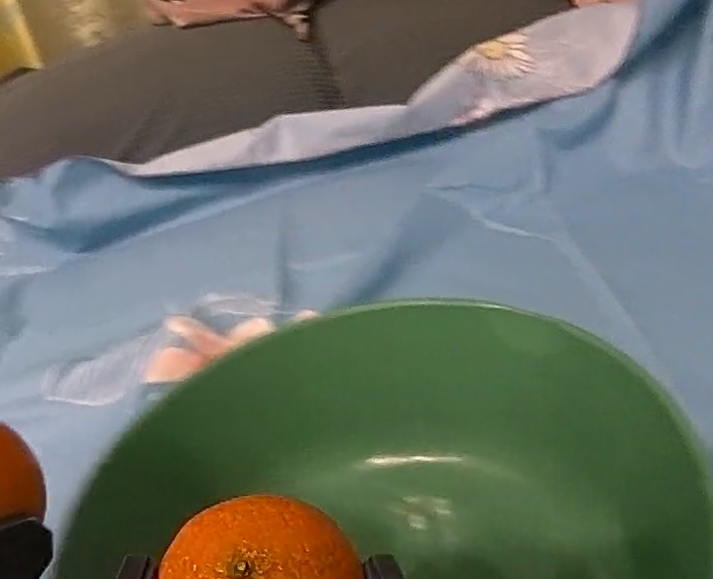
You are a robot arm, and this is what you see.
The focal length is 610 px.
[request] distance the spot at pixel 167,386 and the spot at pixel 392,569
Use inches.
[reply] 9.4in
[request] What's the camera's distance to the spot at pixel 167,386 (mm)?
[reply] 315mm
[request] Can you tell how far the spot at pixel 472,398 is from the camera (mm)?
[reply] 248mm
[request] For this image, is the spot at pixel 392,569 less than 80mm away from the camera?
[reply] no
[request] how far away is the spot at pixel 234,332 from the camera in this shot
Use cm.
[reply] 37.0cm
